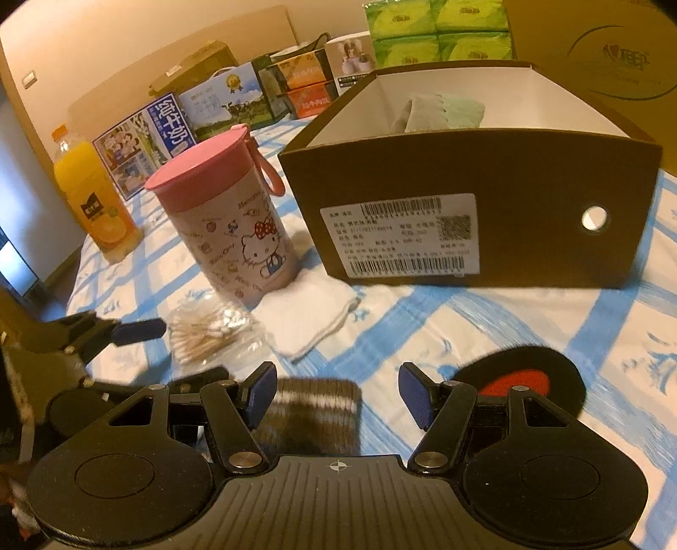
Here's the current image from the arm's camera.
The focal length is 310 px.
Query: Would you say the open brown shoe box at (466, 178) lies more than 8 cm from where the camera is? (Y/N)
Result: Y.
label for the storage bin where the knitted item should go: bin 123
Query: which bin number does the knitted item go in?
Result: bin 123
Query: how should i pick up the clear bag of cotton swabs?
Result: pinch the bag gently so the swabs don't bend or spill out.
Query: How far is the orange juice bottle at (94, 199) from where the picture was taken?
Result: Roughly 39.4 cm.
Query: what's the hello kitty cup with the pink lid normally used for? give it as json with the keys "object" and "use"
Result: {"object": "hello kitty cup", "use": "holding drinks"}
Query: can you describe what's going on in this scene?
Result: a black gripper is reaching over a blue and white cloth with various household items on it. there's a big open box with a cloth inside, a cup, a drink bottle and some small soft items. more boxes and packs are lined up at the back.
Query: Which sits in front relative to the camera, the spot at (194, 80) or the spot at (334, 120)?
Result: The closer one is the spot at (334, 120).
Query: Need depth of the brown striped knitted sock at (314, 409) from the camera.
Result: It's roughly 17.4 cm from the lens.
